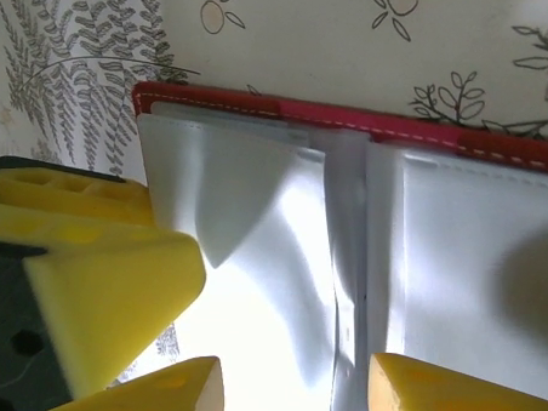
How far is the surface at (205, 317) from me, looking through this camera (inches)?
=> The surface at (205, 317) sits about 6.4in away.
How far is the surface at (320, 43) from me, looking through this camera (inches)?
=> The surface at (320, 43) sits about 3.7in away.
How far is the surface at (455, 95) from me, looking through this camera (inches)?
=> The surface at (455, 95) sits about 3.1in away.
